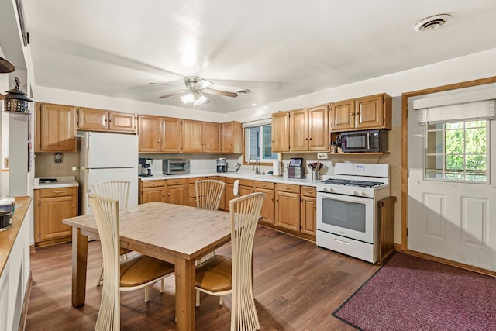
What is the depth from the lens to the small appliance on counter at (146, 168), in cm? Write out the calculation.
Edge pixels: (145, 157), (145, 176)
Physical span parallel to the image plane ≈ 35.8 cm
Span in pixels = 176 - 157 = 19 px
Focal length ≈ 250 px
Depth = focal length · physical span / span in pixels = 250 · 35.8 / 19 = 471.1 cm
